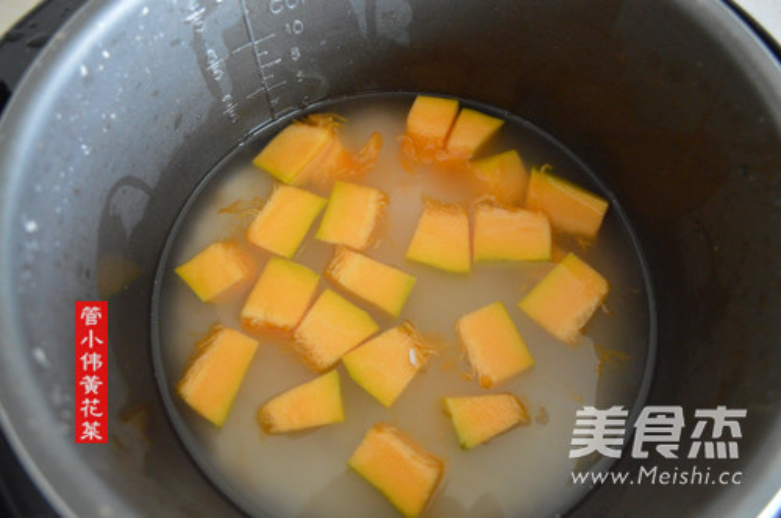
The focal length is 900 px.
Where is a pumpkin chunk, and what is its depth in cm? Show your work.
Pixel: (217, 373)
Edges: (200, 414), (233, 329)
Size in pixels = sqrt((233 - 200)^2 + (414 - 329)^2) = 91 px
Actual size ≈ 3.7 cm
Depth = focal length * actual size / size in pixels = 900 * 3.7 / 91 = 36.6 cm
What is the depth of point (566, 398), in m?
0.369
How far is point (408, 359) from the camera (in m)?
0.364
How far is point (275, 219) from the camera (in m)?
0.392
